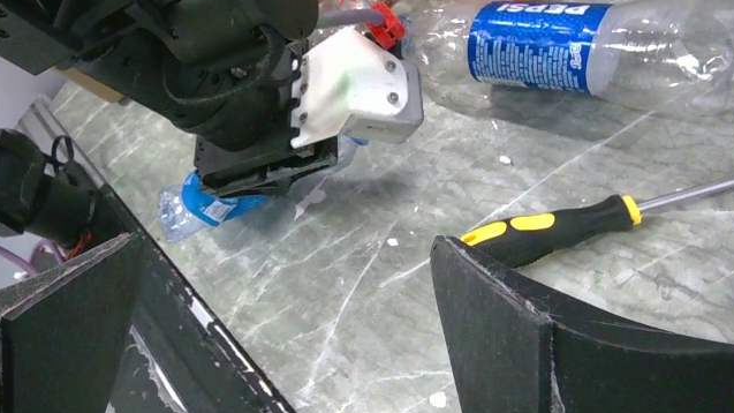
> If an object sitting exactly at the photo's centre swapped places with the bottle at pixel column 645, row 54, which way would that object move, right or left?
Right.
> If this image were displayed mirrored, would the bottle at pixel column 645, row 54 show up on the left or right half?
Left.
